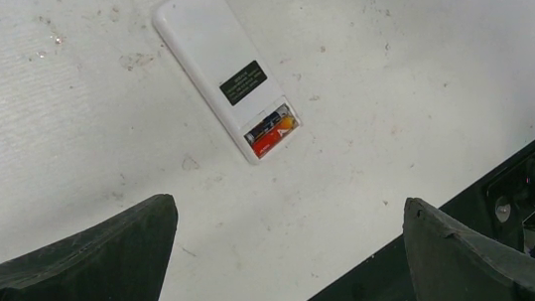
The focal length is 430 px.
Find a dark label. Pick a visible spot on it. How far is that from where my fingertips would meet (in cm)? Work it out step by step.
Where the fingertips would meet: at (288, 204), depth ≈ 14.9 cm
Dark label: at (248, 77), depth ≈ 31.8 cm
Forward = object depth - fingertip depth = 31.8 - 14.9 = 16.9 cm
Right of the fingertips ≈ -3.5 cm
Down from the fingertips ≈ -7.4 cm
Distance = sqrt(forward^2 + right^2 + down^2) = sqrt(16.9^2 + (-3.5)^2 + (-7.4)^2) = 18.8 cm
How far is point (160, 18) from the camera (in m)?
0.288
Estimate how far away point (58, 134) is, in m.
0.266
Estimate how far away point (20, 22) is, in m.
0.256
